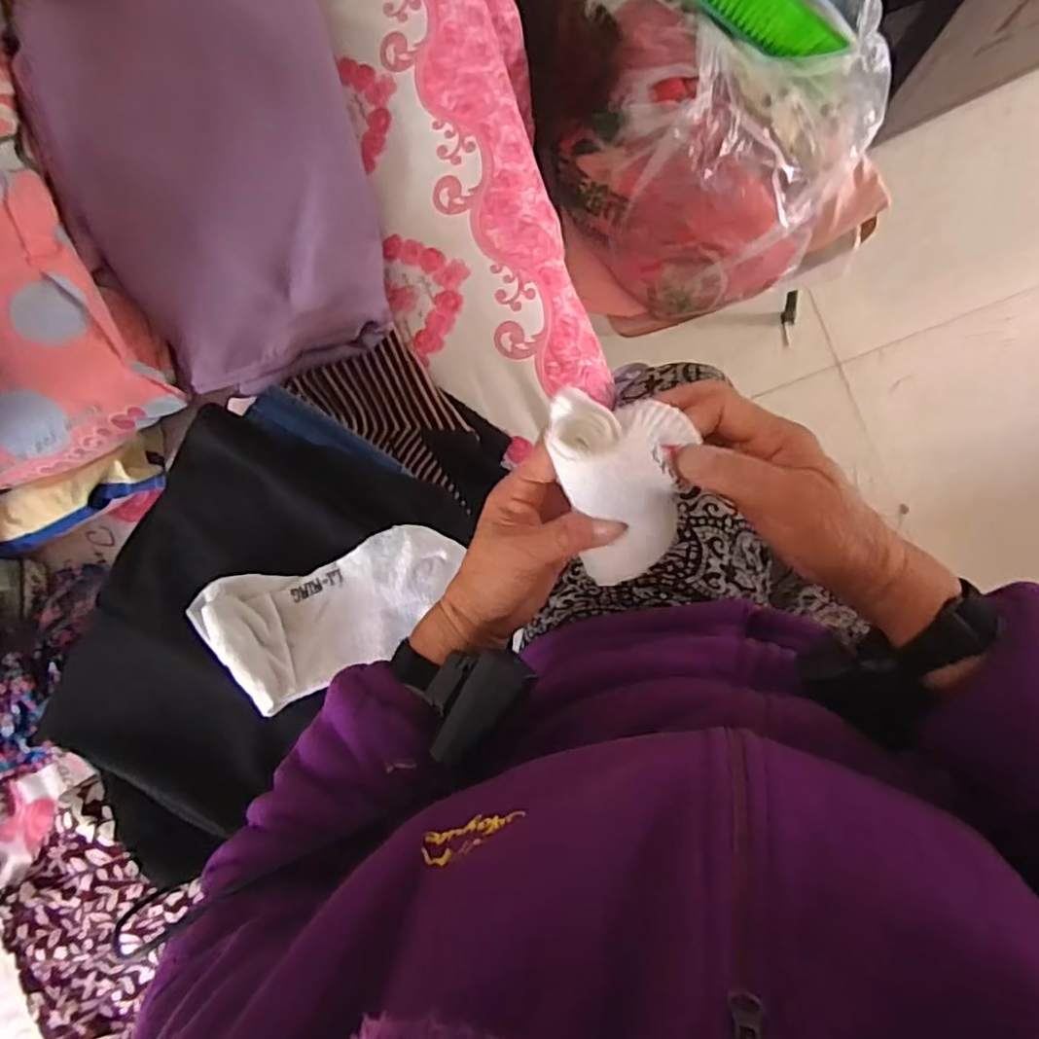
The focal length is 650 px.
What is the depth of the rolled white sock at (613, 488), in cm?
33.7
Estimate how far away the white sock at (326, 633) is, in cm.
50.6
